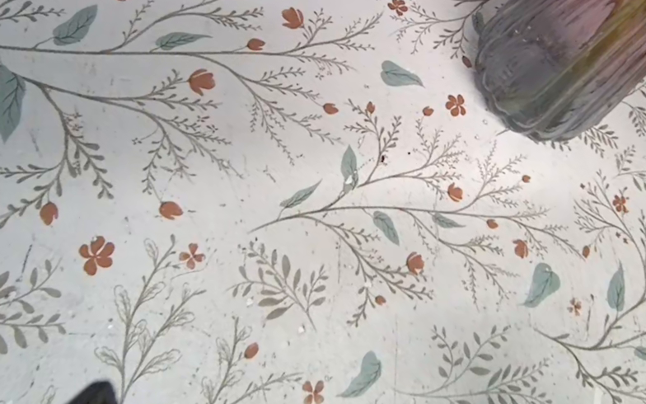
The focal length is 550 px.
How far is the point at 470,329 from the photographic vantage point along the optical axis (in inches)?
13.54

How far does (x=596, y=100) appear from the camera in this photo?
1.068ft

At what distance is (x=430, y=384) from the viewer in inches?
13.04

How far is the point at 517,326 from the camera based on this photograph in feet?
1.16

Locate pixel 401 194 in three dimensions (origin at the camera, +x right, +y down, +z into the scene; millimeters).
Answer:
(52, -6, 355)

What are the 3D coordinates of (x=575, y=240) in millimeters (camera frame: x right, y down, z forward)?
(177, 24, 378)

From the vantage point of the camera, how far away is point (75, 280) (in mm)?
303

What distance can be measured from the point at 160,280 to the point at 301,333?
3.09 inches

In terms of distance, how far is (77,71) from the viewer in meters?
0.33

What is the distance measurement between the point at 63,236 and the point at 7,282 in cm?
2.9

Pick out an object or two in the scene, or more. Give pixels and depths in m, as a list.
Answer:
- pink-tinted vase (628, 9): 0.270 m

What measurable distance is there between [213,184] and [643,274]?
301 millimetres

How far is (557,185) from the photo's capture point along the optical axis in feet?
1.26

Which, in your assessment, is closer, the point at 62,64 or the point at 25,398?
the point at 25,398

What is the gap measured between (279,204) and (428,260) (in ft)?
0.32

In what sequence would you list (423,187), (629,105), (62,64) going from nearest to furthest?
(62,64)
(423,187)
(629,105)

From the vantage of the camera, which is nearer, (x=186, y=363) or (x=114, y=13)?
(x=186, y=363)

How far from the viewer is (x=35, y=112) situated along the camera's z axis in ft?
1.03
